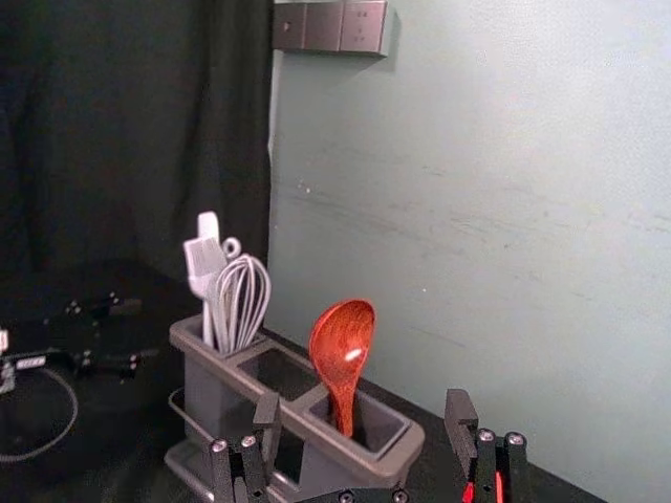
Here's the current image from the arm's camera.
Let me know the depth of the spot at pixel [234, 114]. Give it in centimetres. 91.7 cm
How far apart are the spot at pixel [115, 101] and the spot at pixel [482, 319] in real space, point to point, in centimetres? 80.8 cm
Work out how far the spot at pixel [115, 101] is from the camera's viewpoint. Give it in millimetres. 763 mm
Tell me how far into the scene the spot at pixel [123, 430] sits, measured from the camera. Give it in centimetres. 45.6 cm
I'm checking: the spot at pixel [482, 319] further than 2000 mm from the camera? no
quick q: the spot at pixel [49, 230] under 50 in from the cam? yes
